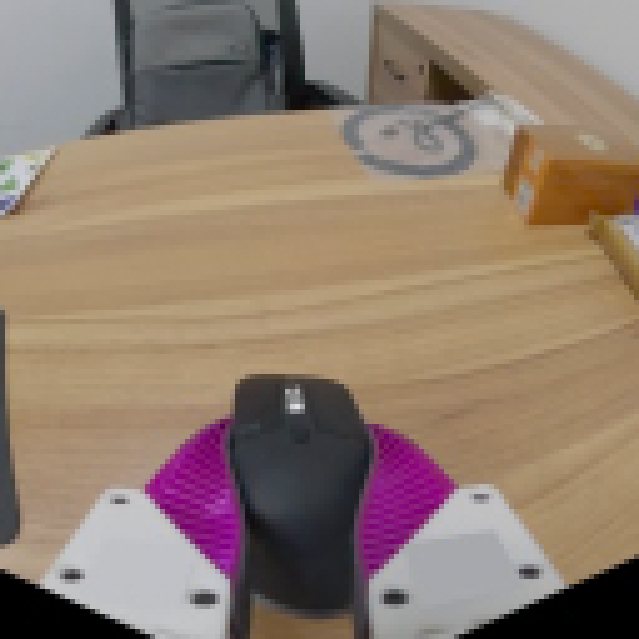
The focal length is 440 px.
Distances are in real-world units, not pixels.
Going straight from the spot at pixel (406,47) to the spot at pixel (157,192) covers 0.82 metres.
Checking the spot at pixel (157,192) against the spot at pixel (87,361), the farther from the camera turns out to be the spot at pixel (157,192).
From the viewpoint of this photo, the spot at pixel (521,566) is 0.07 metres away.
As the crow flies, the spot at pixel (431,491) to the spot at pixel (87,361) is 0.25 metres.
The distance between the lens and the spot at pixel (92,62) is 1.25 metres.
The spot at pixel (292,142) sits 0.46 metres from the camera.
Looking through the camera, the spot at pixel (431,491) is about 0.11 metres away.
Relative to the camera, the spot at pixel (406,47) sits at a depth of 0.90 metres.
